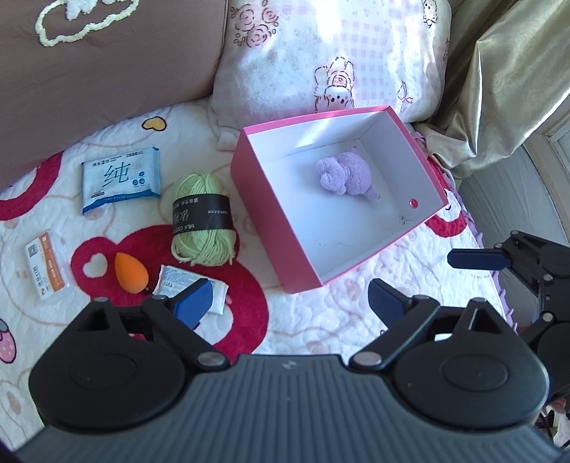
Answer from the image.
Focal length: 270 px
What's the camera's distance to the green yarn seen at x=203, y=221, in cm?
Close to 28.8 centimetres.
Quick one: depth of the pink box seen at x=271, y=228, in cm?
It's 32.0 centimetres away.
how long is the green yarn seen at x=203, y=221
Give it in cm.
Approximately 11.4 centimetres.
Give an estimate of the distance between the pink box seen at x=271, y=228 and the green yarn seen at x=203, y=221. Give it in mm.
They're about 82 millimetres apart.
